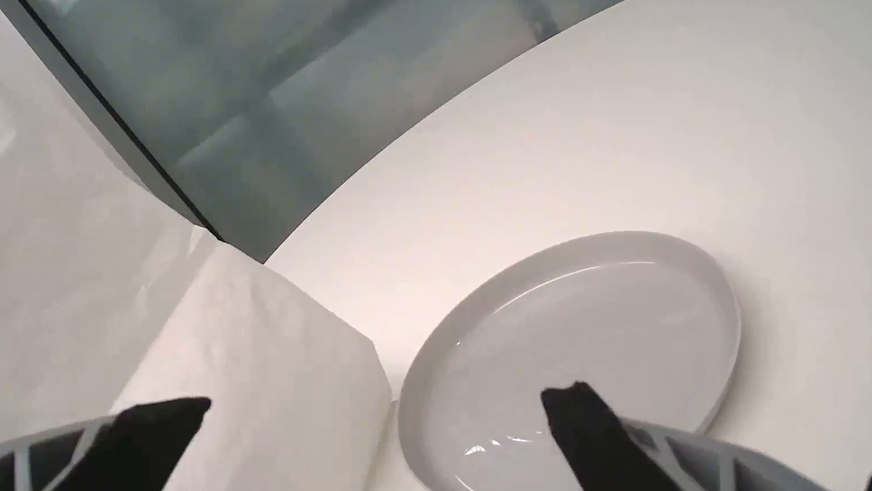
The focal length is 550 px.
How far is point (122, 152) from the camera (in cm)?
126.8
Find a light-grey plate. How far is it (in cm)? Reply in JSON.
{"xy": [628, 313], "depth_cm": 28.7}
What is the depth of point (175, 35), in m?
1.137
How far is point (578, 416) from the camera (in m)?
0.092
